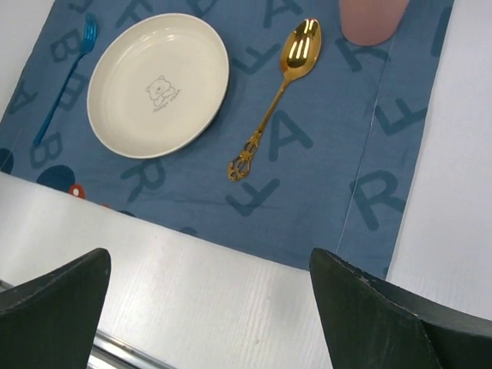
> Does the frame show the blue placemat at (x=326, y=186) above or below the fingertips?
Above
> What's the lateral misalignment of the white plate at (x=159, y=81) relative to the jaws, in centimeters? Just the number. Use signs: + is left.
+7.2
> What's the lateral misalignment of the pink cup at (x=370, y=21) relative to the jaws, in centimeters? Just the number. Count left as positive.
-16.2
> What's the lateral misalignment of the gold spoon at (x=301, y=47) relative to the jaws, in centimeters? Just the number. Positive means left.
-10.0
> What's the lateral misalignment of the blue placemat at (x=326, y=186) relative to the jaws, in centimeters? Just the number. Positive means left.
-12.0
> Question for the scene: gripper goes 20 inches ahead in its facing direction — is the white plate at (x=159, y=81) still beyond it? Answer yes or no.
No
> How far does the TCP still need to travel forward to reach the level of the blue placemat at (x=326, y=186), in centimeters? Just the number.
16.5
